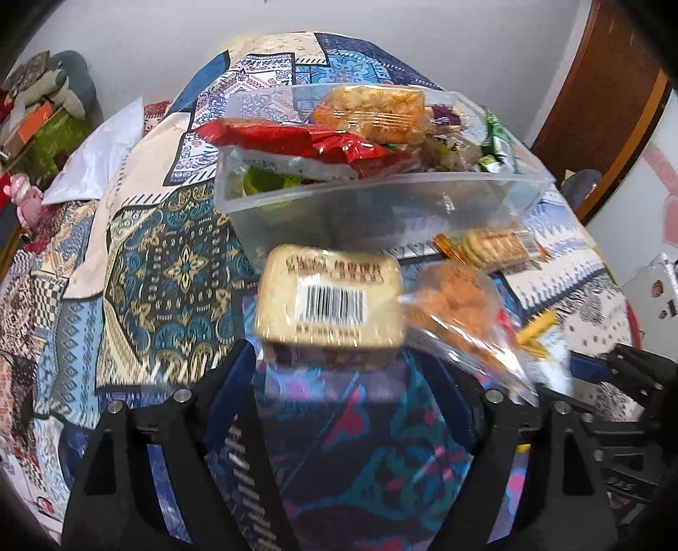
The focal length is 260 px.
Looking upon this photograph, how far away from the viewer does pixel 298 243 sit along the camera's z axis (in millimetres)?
156

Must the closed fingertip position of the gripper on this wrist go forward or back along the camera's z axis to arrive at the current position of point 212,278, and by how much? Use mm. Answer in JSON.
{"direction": "forward", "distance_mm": 38}

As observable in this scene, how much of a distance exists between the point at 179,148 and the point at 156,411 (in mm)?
332

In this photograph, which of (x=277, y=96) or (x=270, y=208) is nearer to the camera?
(x=270, y=208)

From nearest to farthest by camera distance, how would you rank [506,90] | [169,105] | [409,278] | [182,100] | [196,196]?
1. [409,278]
2. [196,196]
3. [182,100]
4. [169,105]
5. [506,90]

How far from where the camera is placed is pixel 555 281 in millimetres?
187

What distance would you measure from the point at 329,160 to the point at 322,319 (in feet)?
0.231

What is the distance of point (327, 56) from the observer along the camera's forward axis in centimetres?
37.3

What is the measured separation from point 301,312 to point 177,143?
32.0 cm

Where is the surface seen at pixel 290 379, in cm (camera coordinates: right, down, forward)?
(-2.8, 5.9, 13.5)

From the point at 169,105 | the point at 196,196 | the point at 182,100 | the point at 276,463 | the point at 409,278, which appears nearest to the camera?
the point at 276,463

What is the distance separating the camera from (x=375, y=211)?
0.147m

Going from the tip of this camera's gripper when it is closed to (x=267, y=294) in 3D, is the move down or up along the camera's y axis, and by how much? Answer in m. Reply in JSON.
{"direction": "up", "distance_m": 0.024}

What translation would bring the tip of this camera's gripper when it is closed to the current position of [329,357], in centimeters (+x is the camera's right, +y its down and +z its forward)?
(-0.5, 0.7, -0.5)

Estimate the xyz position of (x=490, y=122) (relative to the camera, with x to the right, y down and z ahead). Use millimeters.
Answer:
(111, -111, 145)

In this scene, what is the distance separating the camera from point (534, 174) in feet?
0.553

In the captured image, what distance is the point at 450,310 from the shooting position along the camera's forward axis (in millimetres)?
107

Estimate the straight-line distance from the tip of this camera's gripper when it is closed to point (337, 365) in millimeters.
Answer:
16

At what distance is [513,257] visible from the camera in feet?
0.555

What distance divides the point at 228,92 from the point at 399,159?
40.4 cm

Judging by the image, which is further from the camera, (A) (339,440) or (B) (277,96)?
(B) (277,96)

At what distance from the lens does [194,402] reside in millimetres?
66

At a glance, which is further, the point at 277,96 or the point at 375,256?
the point at 277,96

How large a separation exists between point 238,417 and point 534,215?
33.7cm

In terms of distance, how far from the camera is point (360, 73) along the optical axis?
39.3 centimetres

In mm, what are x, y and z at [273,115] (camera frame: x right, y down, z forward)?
(-65, -153, 213)

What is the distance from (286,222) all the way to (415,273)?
0.097 metres
